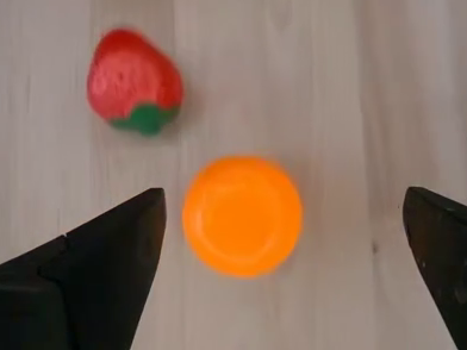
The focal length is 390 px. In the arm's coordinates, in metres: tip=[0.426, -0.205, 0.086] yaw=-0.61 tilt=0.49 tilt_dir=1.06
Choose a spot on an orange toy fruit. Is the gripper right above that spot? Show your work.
Orange toy fruit: pixel (242, 216)
Spot straight below the gripper: (273, 204)
Offset right in the image: about -0.012 m
Offset up in the image: about -0.004 m
Image right, in the arm's axes = (cos(yaw), sin(yaw)) = (cos(-0.61), sin(-0.61)) = (0.820, -0.573)
Image up, in the arm's axes = (-sin(yaw), cos(yaw)) = (0.573, 0.820)
Move = offset right * image right + offset up * image up = -0.012 * (0.820, -0.573) + (-0.004) * (0.573, 0.820) = (-0.012, 0.004) m
Target = tip + move = (0.426, -0.205) + (-0.012, 0.004) = (0.414, -0.201) m
Length of the move = sqrt((-0.012)^2 + 0.004^2) = 0.013 m
Lined up (within 0.02 m)? 0.013 < 0.02, so yes
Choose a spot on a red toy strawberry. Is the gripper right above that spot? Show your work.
Red toy strawberry: pixel (132, 82)
Spot straight below the gripper: (273, 204)
Offset right in the image: about -0.057 m
Offset up in the image: about 0.050 m
Image right, in the arm's axes = (cos(yaw), sin(yaw)) = (cos(-0.61), sin(-0.61)) = (0.820, -0.573)
Image up, in the arm's axes = (-sin(yaw), cos(yaw)) = (0.573, 0.820)
Move = offset right * image right + offset up * image up = -0.057 * (0.820, -0.573) + 0.050 * (0.573, 0.820) = (-0.018, 0.074) m
Target = tip + move = (0.426, -0.205) + (-0.018, 0.074) = (0.408, -0.131) m
Length of the move = sqrt((-0.018)^2 + 0.074^2) = 0.076 m
Lined up (within 0.02 m)? 0.076 >= 0.02, so no
